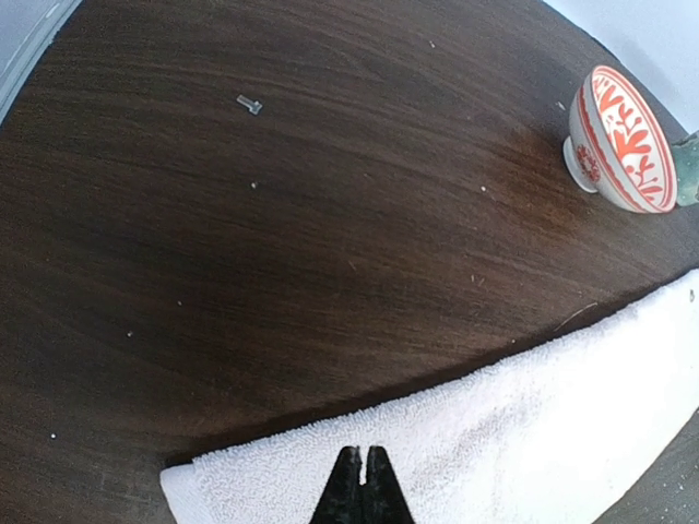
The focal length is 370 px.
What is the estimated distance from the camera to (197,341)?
0.465ft

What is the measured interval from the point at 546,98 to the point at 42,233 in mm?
346

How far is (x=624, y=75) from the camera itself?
0.335 m

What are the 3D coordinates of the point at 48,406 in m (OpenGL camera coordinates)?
(-0.134, -0.058, -0.113)

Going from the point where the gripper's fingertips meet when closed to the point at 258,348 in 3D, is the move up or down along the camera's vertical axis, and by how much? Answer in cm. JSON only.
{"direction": "up", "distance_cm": 2.1}

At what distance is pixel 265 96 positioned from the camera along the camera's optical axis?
0.559 feet

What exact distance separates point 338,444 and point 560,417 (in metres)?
0.141

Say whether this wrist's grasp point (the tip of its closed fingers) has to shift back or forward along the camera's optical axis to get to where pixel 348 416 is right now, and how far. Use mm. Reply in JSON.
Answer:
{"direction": "forward", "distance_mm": 63}

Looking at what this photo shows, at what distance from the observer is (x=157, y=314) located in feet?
0.451

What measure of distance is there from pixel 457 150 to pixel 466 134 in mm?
16

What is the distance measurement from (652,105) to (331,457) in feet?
1.832

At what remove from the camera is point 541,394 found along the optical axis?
0.617ft

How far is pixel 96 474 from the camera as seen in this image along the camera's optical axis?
0.115 m

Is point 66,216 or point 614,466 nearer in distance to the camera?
point 66,216

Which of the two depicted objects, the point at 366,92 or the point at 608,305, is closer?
the point at 366,92

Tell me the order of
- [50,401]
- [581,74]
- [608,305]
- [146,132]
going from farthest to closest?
[581,74] > [608,305] > [146,132] > [50,401]

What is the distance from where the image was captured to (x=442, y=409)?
0.166m

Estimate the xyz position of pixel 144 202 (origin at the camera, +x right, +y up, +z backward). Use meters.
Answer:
(-0.095, 0.032, -0.143)

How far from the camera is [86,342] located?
0.125m

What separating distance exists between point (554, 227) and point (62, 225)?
11.07 inches

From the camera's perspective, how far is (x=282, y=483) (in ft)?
0.442

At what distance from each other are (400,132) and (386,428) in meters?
0.153

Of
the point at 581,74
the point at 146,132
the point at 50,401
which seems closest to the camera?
the point at 50,401

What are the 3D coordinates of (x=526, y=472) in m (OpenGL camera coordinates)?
(0.097, -0.115, -0.176)

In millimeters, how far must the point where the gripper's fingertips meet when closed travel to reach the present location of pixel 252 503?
73

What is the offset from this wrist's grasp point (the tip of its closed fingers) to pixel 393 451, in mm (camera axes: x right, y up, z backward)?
(15, -27, -59)

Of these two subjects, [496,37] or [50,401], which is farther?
[496,37]
